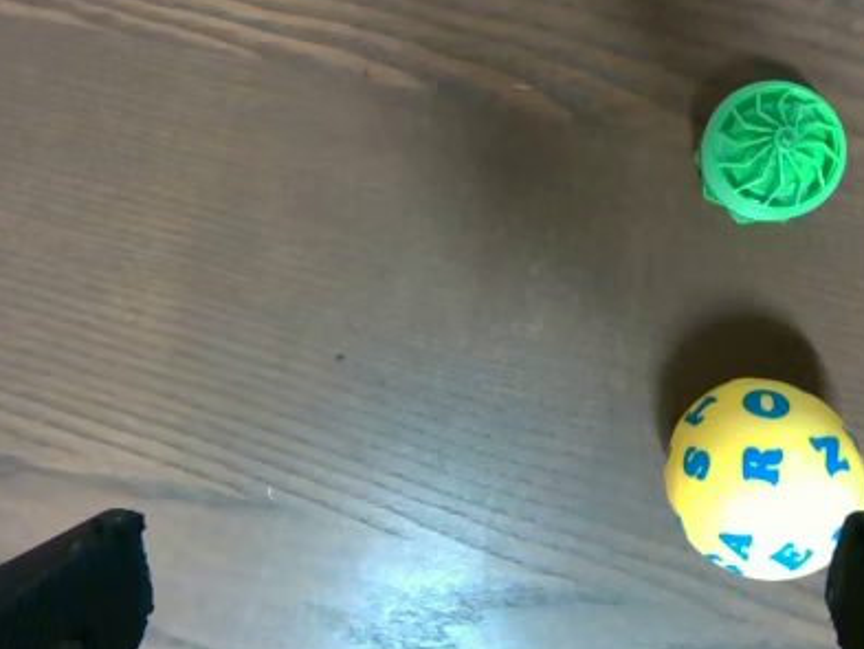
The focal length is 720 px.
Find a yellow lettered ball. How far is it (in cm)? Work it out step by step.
Pixel: (763, 474)
Opposite edges: (708, 560), (815, 399)
Apparent span = sqrt((815 - 708)^2 + (560 - 399)^2) = 193 px
Actual span ≈ 6.3 cm
Distance from the camera = focal length * actual span / apparent span = 720 * 6.3 / 193 = 23.5 cm
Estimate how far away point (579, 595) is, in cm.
28.1
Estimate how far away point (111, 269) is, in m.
0.304
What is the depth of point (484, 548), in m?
0.285
